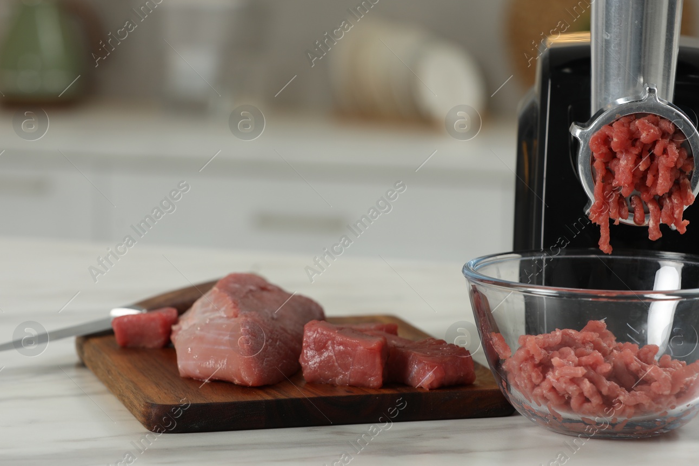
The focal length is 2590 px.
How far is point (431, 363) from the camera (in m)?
1.828
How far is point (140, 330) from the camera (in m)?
1.929
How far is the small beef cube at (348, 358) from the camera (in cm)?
182.9
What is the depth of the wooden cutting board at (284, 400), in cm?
179.9
